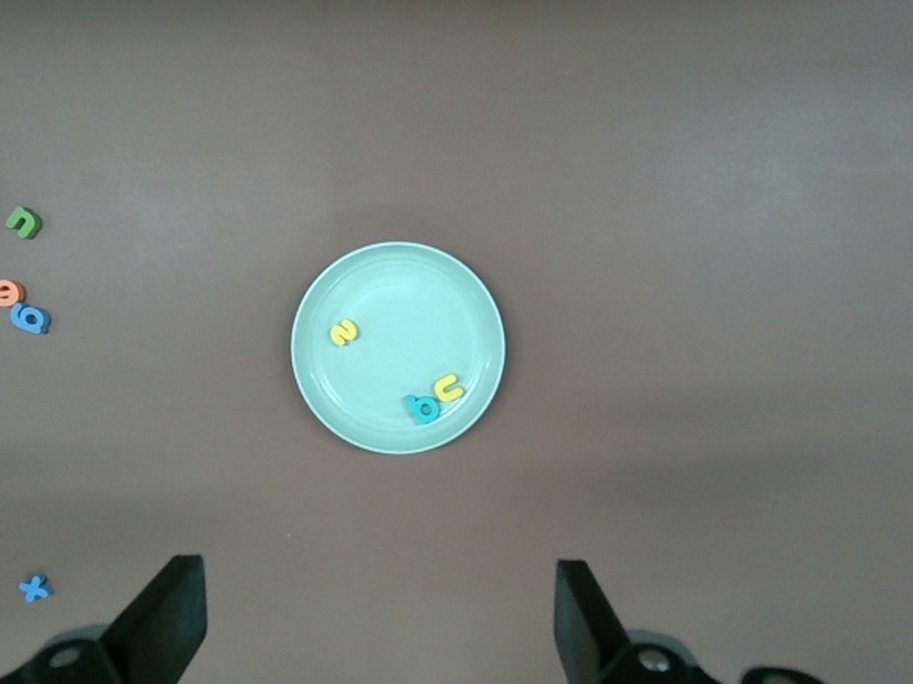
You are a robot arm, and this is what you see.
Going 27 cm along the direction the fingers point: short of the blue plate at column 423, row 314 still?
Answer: Yes
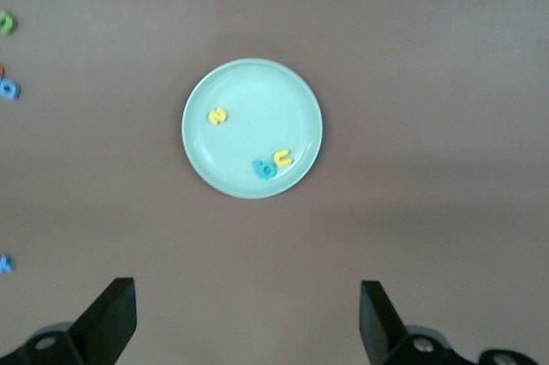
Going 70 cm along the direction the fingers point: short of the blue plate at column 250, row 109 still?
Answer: No
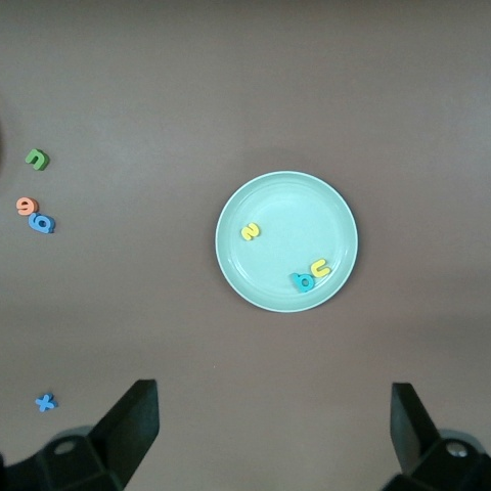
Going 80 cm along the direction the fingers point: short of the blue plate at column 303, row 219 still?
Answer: No
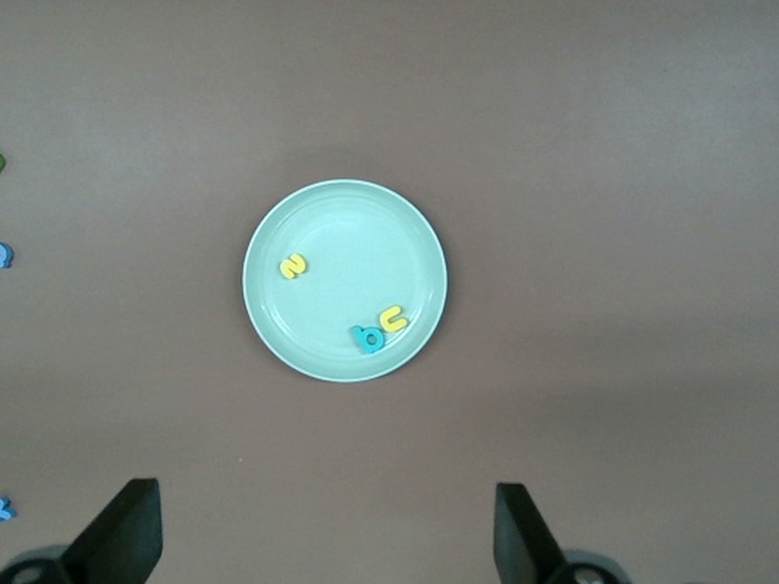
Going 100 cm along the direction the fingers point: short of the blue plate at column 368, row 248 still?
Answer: No
